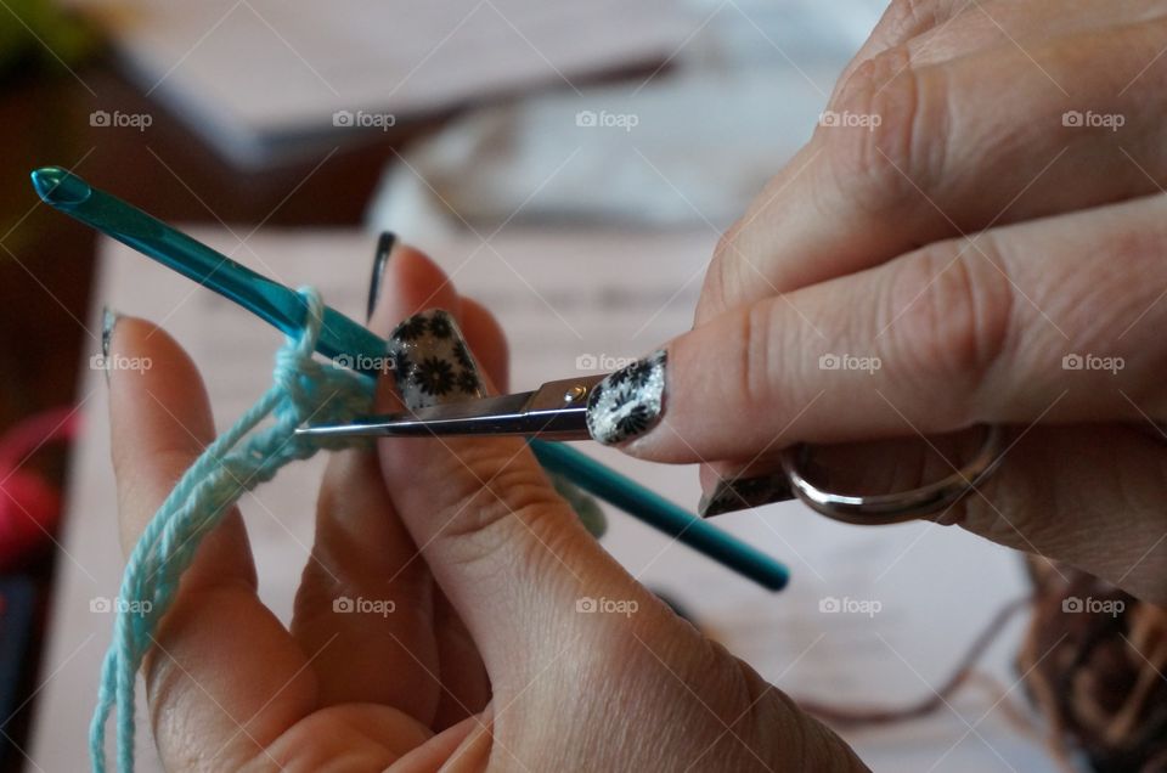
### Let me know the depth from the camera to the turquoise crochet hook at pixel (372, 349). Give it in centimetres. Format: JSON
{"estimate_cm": 20.6}

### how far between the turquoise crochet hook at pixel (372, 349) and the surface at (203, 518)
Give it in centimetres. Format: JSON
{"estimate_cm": 3.5}

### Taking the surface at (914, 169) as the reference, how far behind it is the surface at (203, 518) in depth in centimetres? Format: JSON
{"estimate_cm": 3.4}

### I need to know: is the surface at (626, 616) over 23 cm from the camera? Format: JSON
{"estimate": false}

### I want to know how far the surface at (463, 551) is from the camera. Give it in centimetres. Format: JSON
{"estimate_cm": 19.2}

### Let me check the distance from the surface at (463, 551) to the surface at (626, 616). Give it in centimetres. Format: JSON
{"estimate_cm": 2.8}

